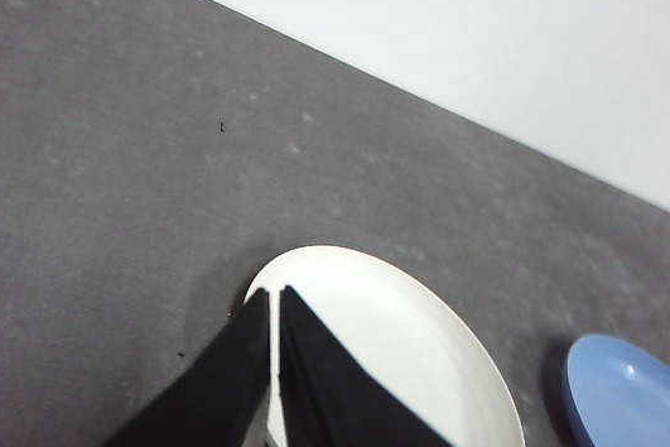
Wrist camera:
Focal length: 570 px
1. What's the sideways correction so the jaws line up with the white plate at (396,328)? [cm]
8.8 centimeters right
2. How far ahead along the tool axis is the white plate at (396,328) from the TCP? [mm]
~249 millimeters
